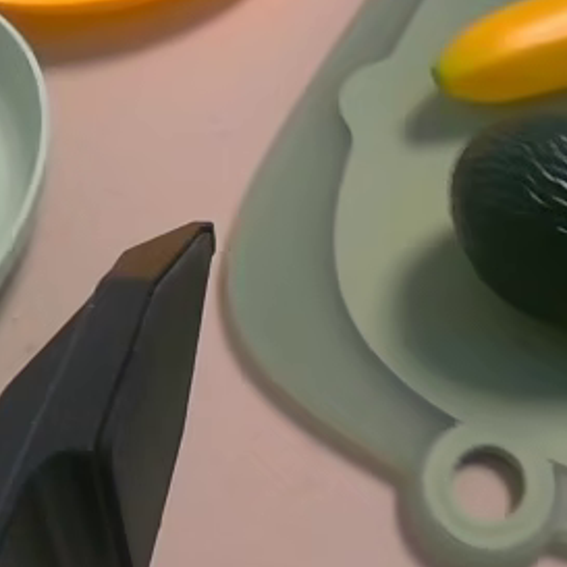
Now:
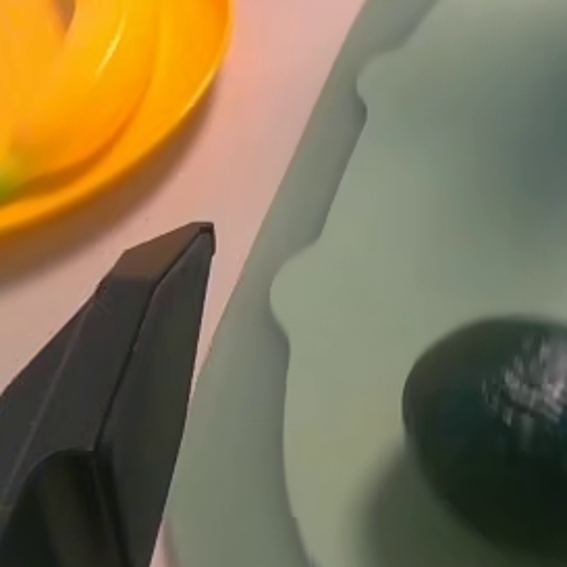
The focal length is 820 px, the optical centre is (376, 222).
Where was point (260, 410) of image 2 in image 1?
[318, 188]
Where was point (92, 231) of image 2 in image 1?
[184, 24]
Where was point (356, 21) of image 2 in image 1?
out of view
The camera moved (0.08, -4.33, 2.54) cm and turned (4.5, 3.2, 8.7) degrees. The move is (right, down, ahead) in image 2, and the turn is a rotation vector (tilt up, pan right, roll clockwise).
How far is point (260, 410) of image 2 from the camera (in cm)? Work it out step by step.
Match in image 1: (318, 188)
Lens distortion: small
Corrected for the turn = (318, 188) rotated by (-4.5, -3.2, -8.7) degrees = (272, 265)
Shift in y = 265 − 410 = -145 px
Pixels from centre = 265 − 222 = 43 px
Depth = (focal length × move down − pixels from centre × move ahead) ÷ shift = (820 × (-4.33) − 43 × 2.54) ÷ (-145) = (-3550.6 − 109.22) ÷ (-145) = -3659.82 ÷ (-145) = 25.2 cm
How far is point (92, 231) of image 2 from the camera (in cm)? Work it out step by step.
Match in image 1: (184, 24)
Lens distortion: small
Corrected for the turn = (184, 24) rotated by (-4.5, -3.2, -8.7) degrees = (115, 123)
Shift in y = 123 − 231 = -108 px
Pixels from centre = 123 − 222 = -99 px
Depth = (focal length × move down − pixels from centre × move ahead) ÷ shift = (820 × (-4.33) − (-99) × 2.54) ÷ (-108) = (-3550.6 − (-251.46)) ÷ (-108) = -3299.14 ÷ (-108) = 30.5 cm
